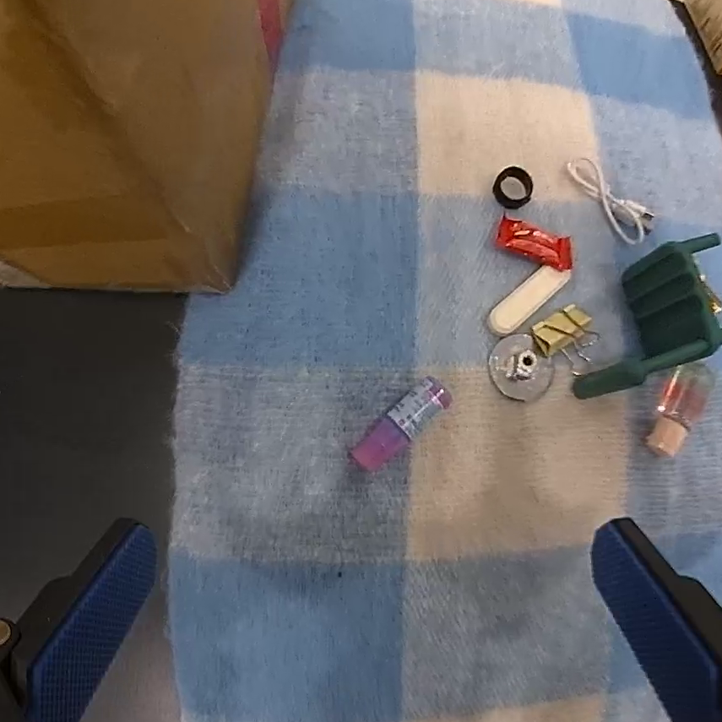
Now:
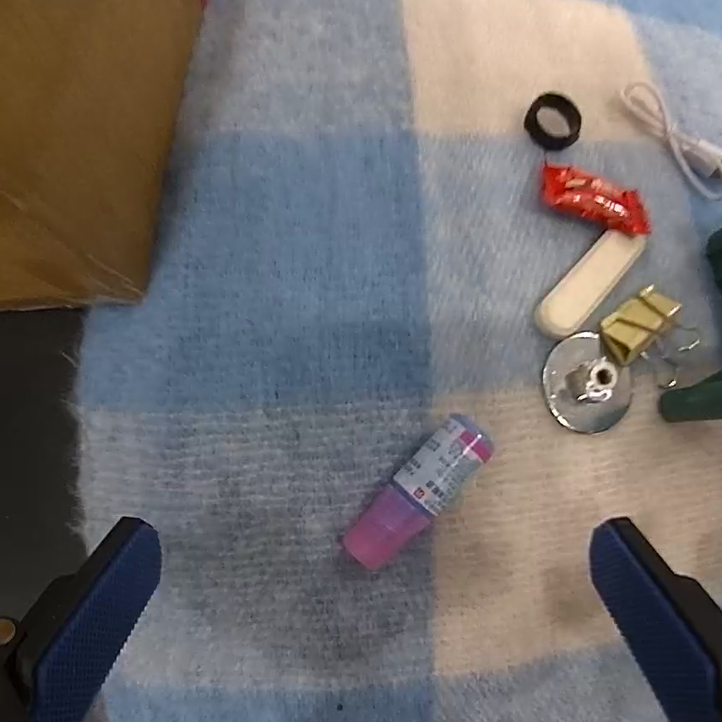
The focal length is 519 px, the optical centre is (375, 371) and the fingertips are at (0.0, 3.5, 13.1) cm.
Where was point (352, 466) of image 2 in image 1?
[361, 407]
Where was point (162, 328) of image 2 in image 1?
[244, 310]
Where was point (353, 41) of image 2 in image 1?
[379, 121]
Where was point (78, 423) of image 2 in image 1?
[178, 370]
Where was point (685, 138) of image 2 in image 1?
[614, 198]
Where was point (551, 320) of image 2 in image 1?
[496, 323]
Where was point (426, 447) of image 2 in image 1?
[408, 395]
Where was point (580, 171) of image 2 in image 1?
[528, 223]
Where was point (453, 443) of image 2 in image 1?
[425, 393]
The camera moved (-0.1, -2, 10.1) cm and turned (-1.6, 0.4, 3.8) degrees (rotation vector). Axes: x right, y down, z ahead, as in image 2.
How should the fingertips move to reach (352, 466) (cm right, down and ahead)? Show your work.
In image 1: (361, 407)
Lens distortion: small
Corrected for the turn = (361, 407) rotated by (1.6, -0.4, -3.8) degrees = (359, 393)
Disparity in y = 393 - 466 = -73 px
Pixels from centre = 393 - 371 = 22 px
Depth = (focal length · move down - pixels from centre · move ahead) / disparity = (519 · (-2) - 22 · 10.1) / (-73) = (-1038 - 222.2) / (-73) = -1260.2 / (-73) = 17.3 cm
Right of the camera = (x - centre x) · depth / focal length = (352 - 375) · 17.3 / 519 = -0.8 cm
Down from the camera = (y - centre y) · depth / focal length = (466 - 371) · 17.3 / 519 = 3.2 cm
Offset = (right, down, depth) - fingertips = (-0.8, 3.2, 17.3) - (0.0, 3.5, 13.1) = (-0.8, -0.3, 4.2) cm
Is that point where the fingertips would close? no
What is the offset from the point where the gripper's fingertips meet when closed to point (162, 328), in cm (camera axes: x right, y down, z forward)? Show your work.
In image 1: (244, 310)
Lens distortion: too large to triangulate
Estimated depth ≈ 17.3 cm
Right of the camera ≈ -7.6 cm
Down from the camera ≈ -1.5 cm
Offset = (right, down, depth) - fingertips = (-7.6, -1.5, 17.3) - (0.0, 3.5, 13.1) = (-7.6, -5.0, 4.2) cm
Is that point where the fingertips would close? no
